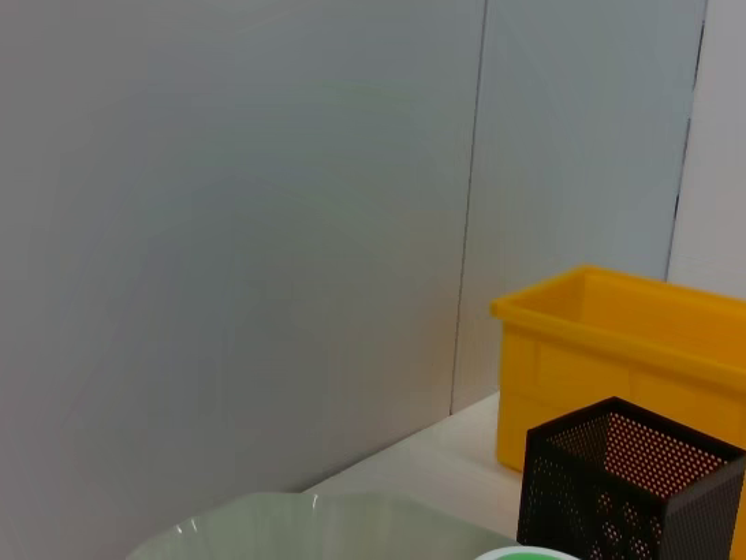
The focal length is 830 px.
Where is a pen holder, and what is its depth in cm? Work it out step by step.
Location: (630, 486)
Edge pixels: (525, 470), (739, 494)
Apparent span = √((739 − 525)² + (494 − 470)²) = 215 px
Actual span ≈ 9.6 cm
Depth = focal length × actual span ÷ apparent span = 830 × 9.6 ÷ 215 = 37.1 cm
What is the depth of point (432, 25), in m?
0.548
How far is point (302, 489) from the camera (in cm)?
55.0
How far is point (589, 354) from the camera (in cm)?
51.6
